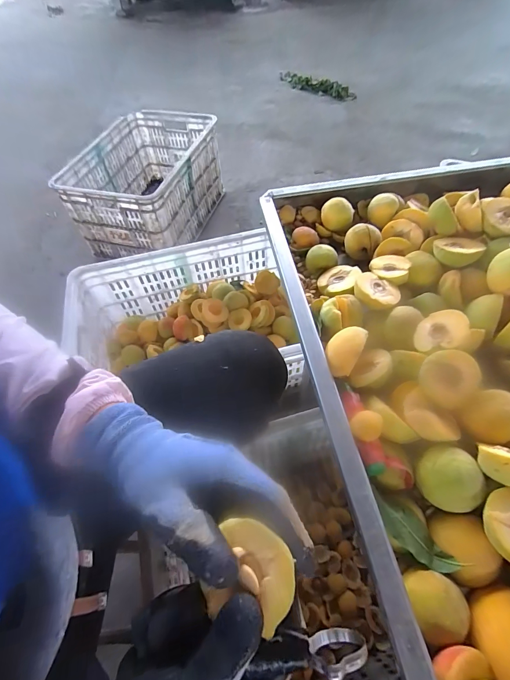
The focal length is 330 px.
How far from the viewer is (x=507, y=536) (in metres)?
0.276

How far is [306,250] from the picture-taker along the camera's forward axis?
53.8 centimetres

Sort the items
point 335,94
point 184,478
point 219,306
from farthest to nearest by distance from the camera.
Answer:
1. point 335,94
2. point 219,306
3. point 184,478

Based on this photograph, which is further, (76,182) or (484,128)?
(484,128)

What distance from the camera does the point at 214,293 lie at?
842mm

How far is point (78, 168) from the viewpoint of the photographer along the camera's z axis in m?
1.068

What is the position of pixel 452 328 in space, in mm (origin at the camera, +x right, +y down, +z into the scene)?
(220, -13, 367)

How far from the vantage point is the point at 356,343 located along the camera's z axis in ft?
1.237

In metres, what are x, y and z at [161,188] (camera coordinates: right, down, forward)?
(-0.266, -0.433, 0.941)

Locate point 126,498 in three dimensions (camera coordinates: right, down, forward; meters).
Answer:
(-0.080, 0.098, 0.205)

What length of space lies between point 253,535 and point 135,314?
0.822 m

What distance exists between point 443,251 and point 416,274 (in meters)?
0.047

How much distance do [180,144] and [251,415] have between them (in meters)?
1.260

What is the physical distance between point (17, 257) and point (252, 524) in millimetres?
1838

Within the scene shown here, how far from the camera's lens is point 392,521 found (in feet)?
1.008

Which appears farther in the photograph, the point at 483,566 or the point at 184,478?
the point at 483,566

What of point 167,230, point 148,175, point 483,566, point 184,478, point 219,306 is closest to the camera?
point 184,478

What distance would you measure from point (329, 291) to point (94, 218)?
91.8 centimetres

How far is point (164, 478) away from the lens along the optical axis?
215 millimetres

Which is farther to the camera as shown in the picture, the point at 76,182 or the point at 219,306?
the point at 76,182

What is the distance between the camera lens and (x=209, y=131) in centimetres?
117.2

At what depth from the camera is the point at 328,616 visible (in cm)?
58.6

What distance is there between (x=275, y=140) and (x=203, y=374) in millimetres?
1598
